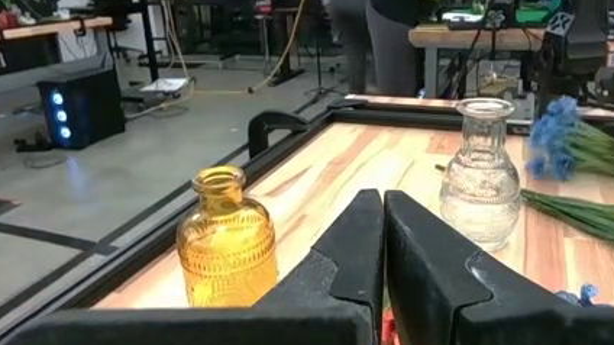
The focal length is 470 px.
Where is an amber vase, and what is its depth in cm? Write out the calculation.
Pixel: (229, 247)
Opposite edges: (177, 240), (274, 232)
Apparent size = √((274 − 177)² + (240 − 232)²) = 97 px
Physical size ≈ 6.2 cm
Distance from the camera = focal length × physical size ÷ apparent size = 470 × 6.2 ÷ 97 = 30.0 cm
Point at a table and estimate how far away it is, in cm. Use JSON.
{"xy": [475, 38], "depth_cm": 190.4}
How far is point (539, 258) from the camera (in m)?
0.414
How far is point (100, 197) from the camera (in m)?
2.493
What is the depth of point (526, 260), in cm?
41.3
